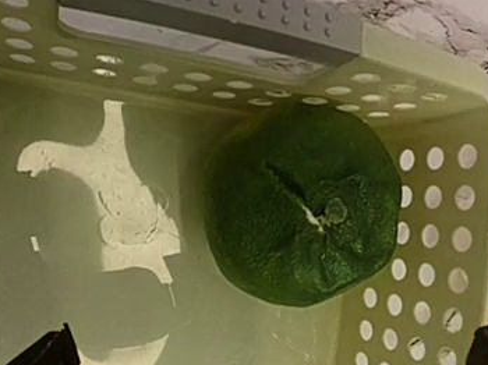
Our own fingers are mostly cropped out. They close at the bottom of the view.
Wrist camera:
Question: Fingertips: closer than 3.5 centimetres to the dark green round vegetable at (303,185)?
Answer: No.

